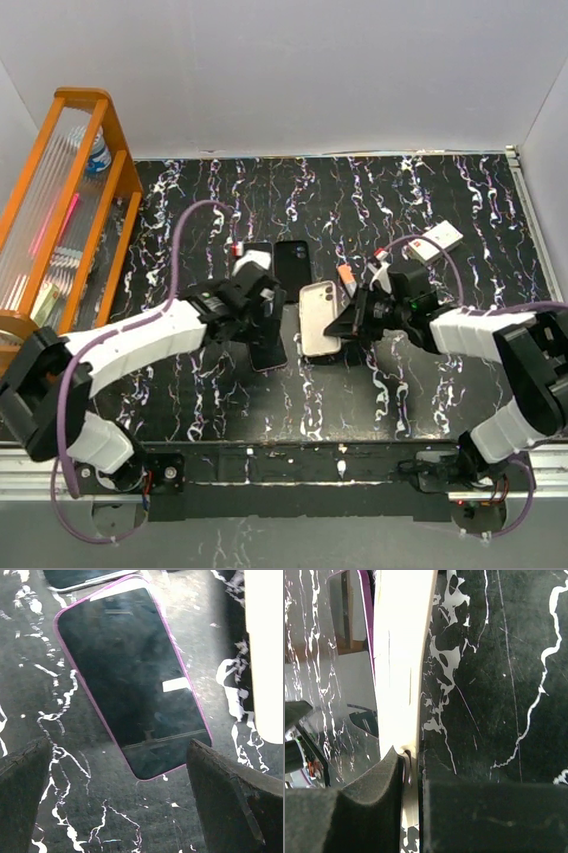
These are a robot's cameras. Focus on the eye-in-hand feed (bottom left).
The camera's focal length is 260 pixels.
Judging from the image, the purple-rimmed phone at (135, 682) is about 15 cm long.
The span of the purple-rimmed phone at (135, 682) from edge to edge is 7 cm.
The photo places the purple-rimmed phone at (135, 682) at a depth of 19 cm.
